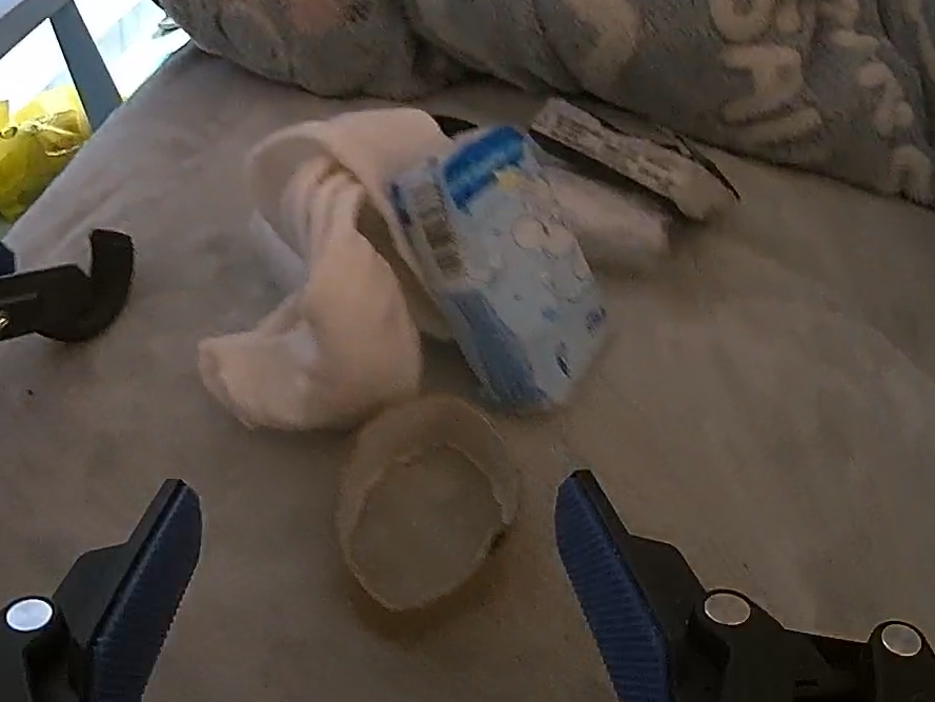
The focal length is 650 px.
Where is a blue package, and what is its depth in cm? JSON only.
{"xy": [504, 265], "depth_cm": 16.6}
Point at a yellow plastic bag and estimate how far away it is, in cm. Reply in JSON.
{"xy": [13, 152], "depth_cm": 110.5}
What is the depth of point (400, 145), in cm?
17.9
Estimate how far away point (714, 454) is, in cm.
15.8
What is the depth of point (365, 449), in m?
0.153
